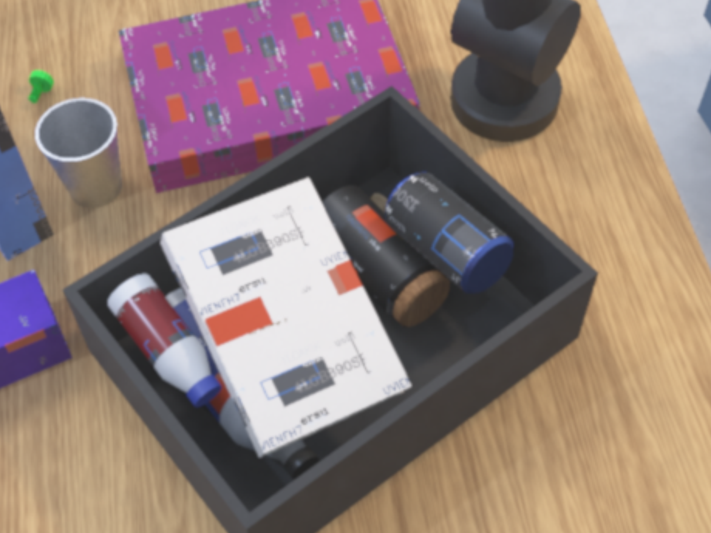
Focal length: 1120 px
> Which of the bottle located at (164,337) and the spot at (240,57) is at the front, depth-wise?
When the bottle located at (164,337) and the spot at (240,57) are compared by distance to the camera, the closer is the bottle located at (164,337).
> So how far away from us is the spot at (27,380) in this picture? Round it.
The z-distance from the camera to the spot at (27,380) is 112 cm.
> I'd like the distance from the camera to the jar located at (385,258). Round it.
The jar located at (385,258) lies at roughly 111 cm from the camera.
> How far away from the viewer does the spot at (498,70) sit? Round it.
The spot at (498,70) has a depth from the camera of 123 cm.
> Which is closer: the spot at (285,67), the spot at (85,336)?
Of the spot at (285,67) and the spot at (85,336), nearest the camera position is the spot at (85,336).
